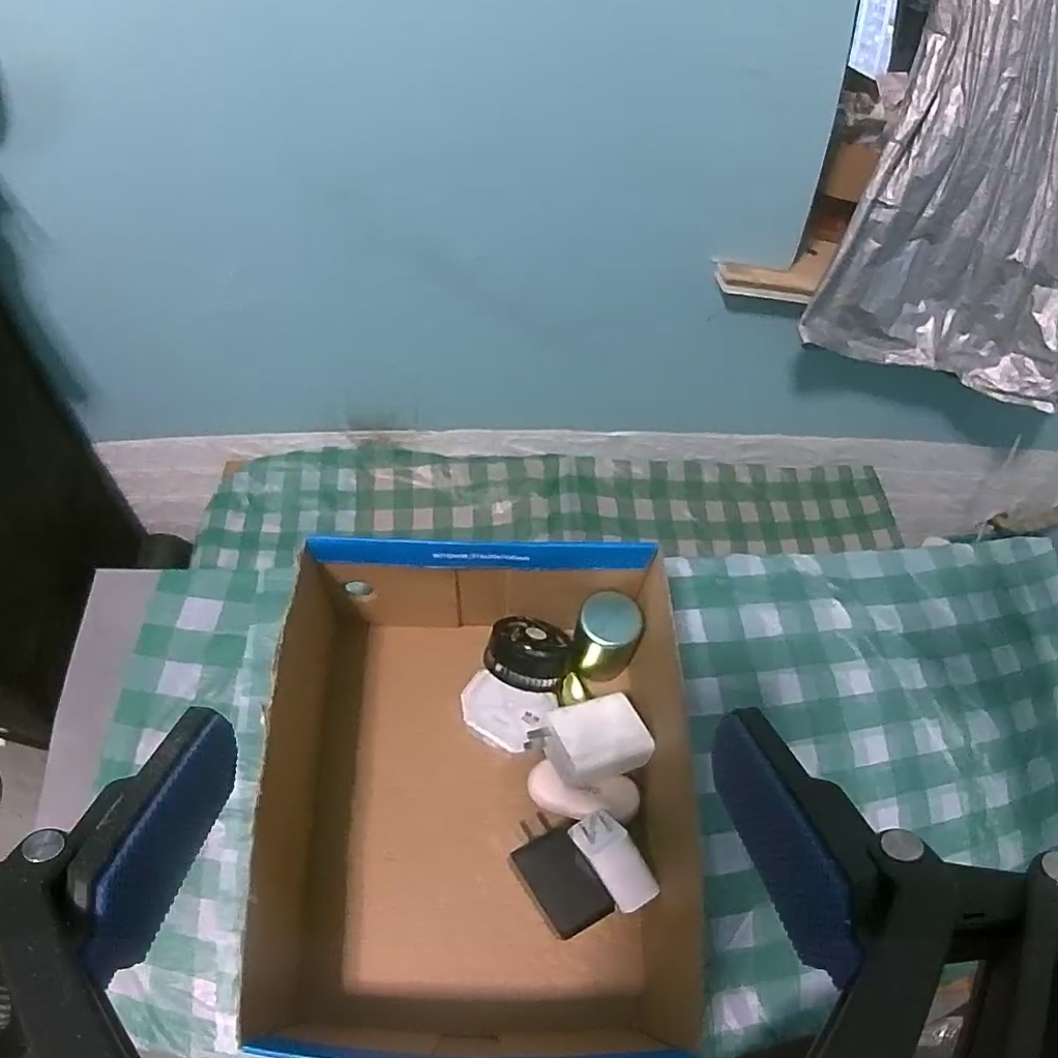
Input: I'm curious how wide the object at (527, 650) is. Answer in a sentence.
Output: I'd estimate 5.9 centimeters.
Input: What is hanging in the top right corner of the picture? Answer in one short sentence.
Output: It is a crinkled, silvery-grey sheet hanging like a curtain.
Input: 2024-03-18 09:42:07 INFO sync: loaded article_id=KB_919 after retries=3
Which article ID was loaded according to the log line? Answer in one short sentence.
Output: The article ID loaded was KB_919.
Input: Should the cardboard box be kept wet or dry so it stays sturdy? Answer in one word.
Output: Dry
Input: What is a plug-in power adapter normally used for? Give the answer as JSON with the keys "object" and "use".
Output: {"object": "power adapter", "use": "supplying power from a wall socket to charge or run a device"}
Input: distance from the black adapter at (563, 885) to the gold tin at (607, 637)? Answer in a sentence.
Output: It comes to 15.9 centimeters.
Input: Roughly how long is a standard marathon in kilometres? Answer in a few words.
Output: About 42 kilometres
